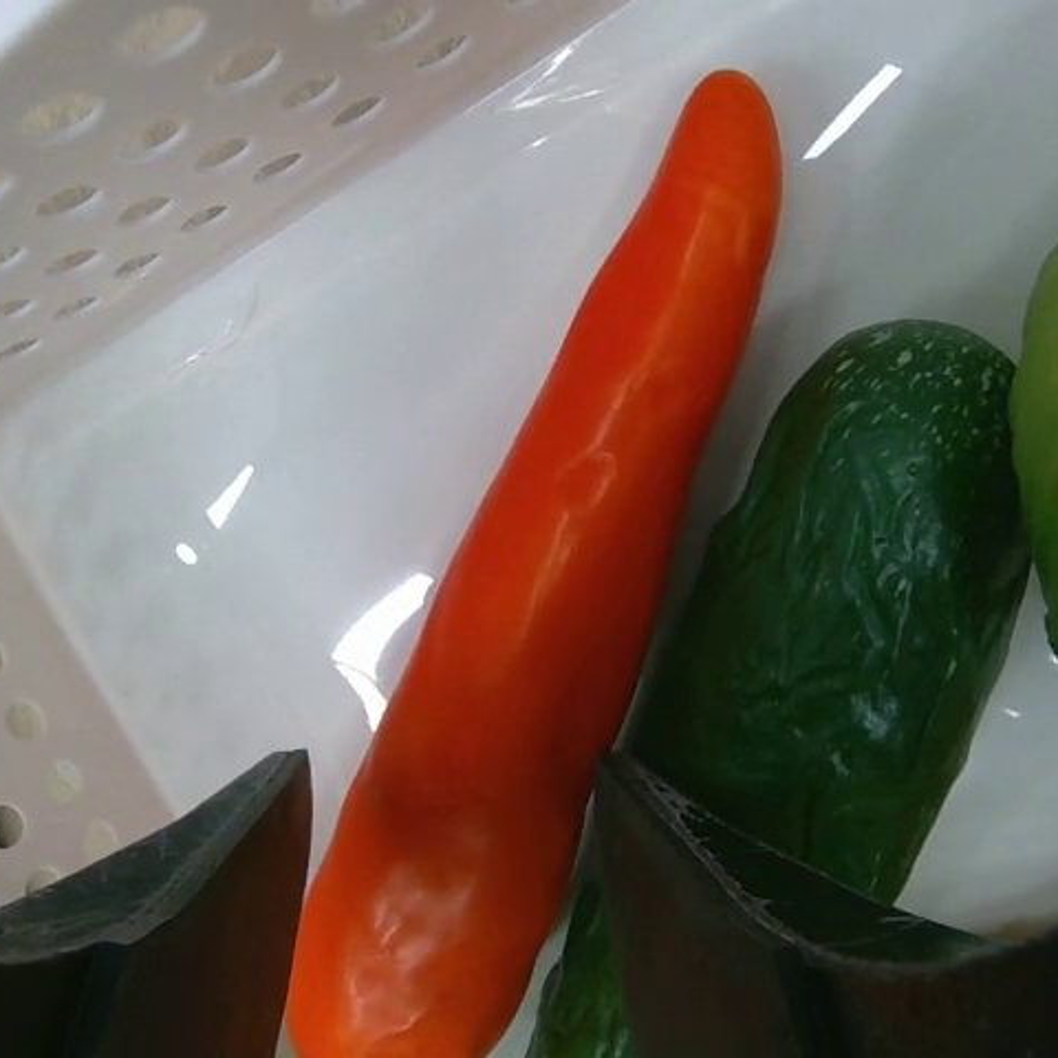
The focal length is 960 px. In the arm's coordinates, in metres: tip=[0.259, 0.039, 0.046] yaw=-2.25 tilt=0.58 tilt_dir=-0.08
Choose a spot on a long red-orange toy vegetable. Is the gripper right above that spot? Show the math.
Long red-orange toy vegetable: at (441, 880)
Spot straight below the gripper: (446, 776)
Error right in the image ≈ 0.002 m
Error up in the image ≈ -0.012 m
Image right, in the arm's axes = (cos(yaw), sin(yaw)) = (cos(-2.25), sin(-2.25)) = (-0.628, -0.778)
Image up, in the arm's axes = (-sin(yaw), cos(yaw)) = (0.778, -0.628)
Move = error right * image right + error up * image up = 0.002 * (-0.628, -0.778) + (-0.012) * (0.778, -0.628) = (-0.011, 0.006) m
New position = tip + move = (0.259, 0.039) + (-0.011, 0.006) = (0.248, 0.045) m
Length of the move = sqrt((-0.011)^2 + 0.006^2) = 0.013 m
Lined up (within 0.02 m)? 0.013 < 0.02, so yes
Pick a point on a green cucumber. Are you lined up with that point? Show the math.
Green cucumber: at (832, 660)
Spot straight below the gripper: (446, 776)
Error right in the image ≈ 0.053 m
Error up in the image ≈ 0.026 m
Image right, in the arm's axes = (cos(yaw), sin(yaw)) = (cos(-2.25), sin(-2.25)) = (-0.628, -0.778)
Image up, in the arm's axes = (-sin(yaw), cos(yaw)) = (0.778, -0.628)
Move = error right * image right + error up * image up = 0.053 * (-0.628, -0.778) + 0.026 * (0.778, -0.628) = (-0.013, -0.058) m
New position = tip + move = (0.259, 0.039) + (-0.013, -0.058) = (0.246, -0.019) m
Length of the move = sqrt((-0.013)^2 + (-0.058)^2) = 0.059 m
Lined up (within 0.02 m)? 0.059 >= 0.02, so no
